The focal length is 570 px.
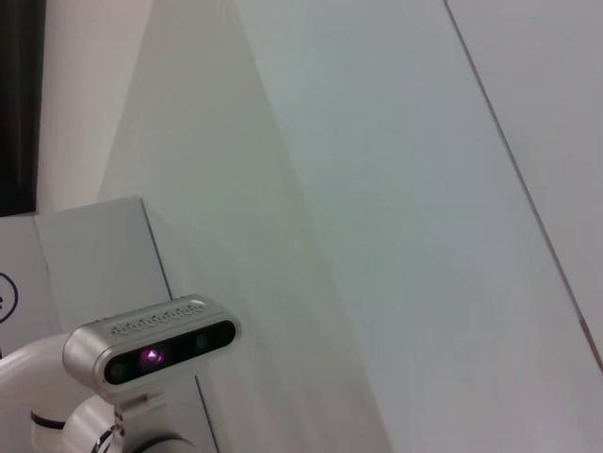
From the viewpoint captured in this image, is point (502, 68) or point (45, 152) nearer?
point (502, 68)

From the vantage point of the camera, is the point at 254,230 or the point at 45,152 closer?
the point at 254,230

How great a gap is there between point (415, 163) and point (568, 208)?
0.19m

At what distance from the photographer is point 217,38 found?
1.07 m

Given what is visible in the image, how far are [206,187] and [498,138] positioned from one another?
0.83m

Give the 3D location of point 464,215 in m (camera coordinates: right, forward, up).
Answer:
(0.168, 0.612, 0.014)

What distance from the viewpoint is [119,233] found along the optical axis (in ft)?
5.50

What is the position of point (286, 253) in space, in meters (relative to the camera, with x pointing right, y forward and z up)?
(-0.039, 1.054, -0.046)

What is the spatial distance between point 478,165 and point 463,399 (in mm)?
283

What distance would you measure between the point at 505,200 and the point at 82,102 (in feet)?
5.85

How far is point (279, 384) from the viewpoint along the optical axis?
121.7cm

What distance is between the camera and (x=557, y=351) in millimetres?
551

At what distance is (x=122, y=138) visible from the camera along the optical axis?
5.585ft

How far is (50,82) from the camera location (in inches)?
94.17

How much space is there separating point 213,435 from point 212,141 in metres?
0.89

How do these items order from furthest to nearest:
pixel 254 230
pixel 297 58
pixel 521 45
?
pixel 254 230
pixel 297 58
pixel 521 45

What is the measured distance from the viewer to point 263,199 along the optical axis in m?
1.07

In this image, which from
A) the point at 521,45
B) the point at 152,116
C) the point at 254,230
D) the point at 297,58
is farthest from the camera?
the point at 152,116

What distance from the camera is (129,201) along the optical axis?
1706 millimetres

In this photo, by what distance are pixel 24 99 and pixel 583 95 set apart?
2626 millimetres

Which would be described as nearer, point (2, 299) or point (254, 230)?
point (254, 230)

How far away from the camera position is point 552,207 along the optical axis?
0.52 meters

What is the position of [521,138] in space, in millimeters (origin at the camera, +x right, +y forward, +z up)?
(198, 534, 84)
